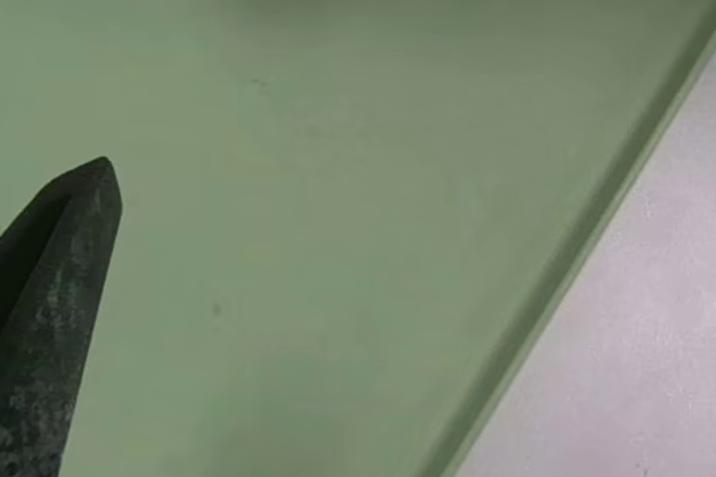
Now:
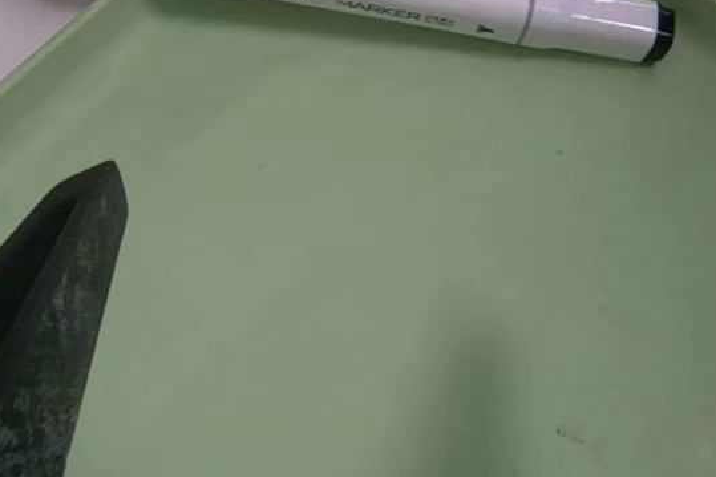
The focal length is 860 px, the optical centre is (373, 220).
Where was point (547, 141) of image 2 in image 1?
out of view
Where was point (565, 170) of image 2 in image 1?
out of view
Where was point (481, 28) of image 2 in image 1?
out of view
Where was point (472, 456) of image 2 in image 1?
out of view
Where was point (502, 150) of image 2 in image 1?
out of view
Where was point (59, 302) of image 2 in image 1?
on the gripper
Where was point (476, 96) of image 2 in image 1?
out of view
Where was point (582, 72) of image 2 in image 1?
out of view
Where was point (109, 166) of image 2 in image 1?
on the gripper
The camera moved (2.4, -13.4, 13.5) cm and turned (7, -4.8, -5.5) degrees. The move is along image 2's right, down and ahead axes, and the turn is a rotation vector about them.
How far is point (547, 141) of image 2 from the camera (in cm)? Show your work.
Match in image 1: out of view, so can't triangulate
Depth ≈ 21.0 cm
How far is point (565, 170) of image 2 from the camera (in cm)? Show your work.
Match in image 1: out of view, so can't triangulate
Depth ≈ 20.7 cm
